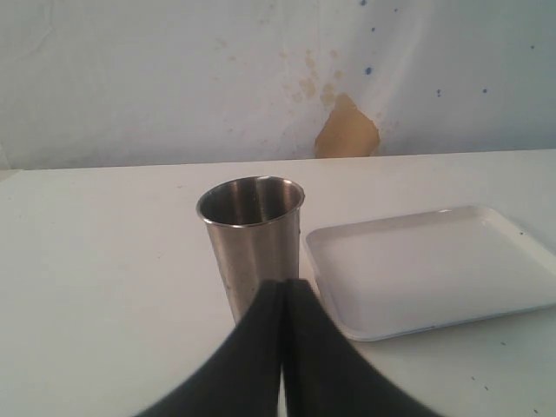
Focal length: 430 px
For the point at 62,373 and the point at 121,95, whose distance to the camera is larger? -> The point at 121,95.
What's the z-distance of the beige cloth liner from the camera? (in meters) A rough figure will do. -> Not in view.
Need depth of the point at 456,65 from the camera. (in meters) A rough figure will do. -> 0.66 m.
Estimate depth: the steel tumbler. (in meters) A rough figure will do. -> 0.30 m.
